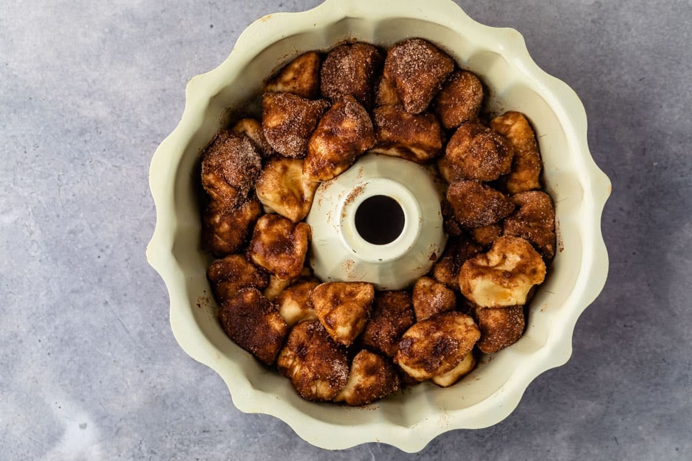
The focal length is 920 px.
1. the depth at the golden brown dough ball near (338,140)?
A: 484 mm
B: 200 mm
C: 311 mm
A
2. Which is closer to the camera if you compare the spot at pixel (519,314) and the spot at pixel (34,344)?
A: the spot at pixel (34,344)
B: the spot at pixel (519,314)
B
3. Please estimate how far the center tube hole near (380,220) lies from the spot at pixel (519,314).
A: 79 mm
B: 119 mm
B
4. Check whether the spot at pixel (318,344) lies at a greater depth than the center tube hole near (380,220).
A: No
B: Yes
A
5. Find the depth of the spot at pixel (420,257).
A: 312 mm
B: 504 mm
B
